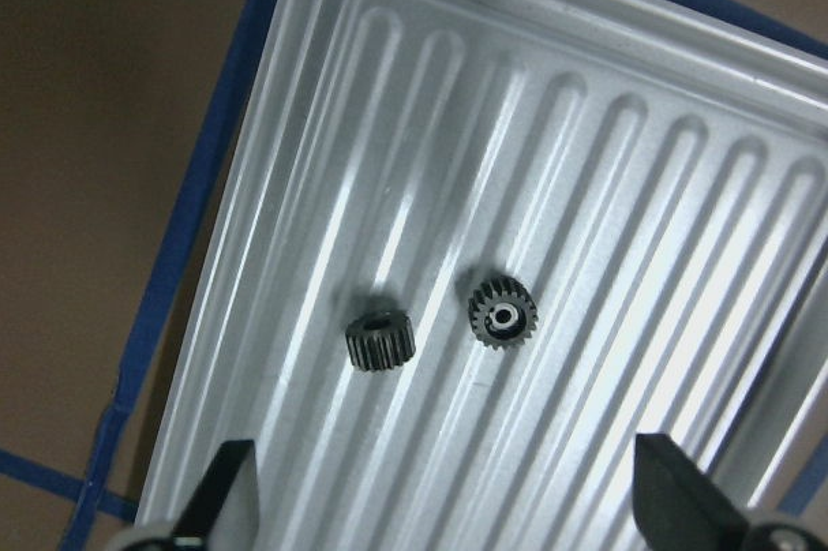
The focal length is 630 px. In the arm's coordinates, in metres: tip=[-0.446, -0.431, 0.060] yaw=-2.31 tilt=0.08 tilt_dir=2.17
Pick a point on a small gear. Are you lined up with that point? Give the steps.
Small gear: pixel (502, 308)
Going straight down, the gripper lands at: (432, 359)
Offset right in the picture ≈ 0.023 m
Offset up in the picture ≈ 0.019 m
Picture right, in the arm's axes = (cos(yaw), sin(yaw)) = (cos(-2.31), sin(-2.31)) = (-0.674, -0.739)
Picture up, in the arm's axes = (-sin(yaw), cos(yaw)) = (0.739, -0.674)
Move = offset right × picture right + offset up × picture up = 0.023 × (-0.674, -0.739) + 0.019 × (0.739, -0.674) = (-0.001, -0.030) m
Target = tip + move = (-0.446, -0.431) + (-0.001, -0.030) = (-0.447, -0.461) m
Distance to move = √((-0.001)² + (-0.030)²) = 0.030 m
Lined up (within 0.02 m)? 0.030 ≥ 0.02, so no
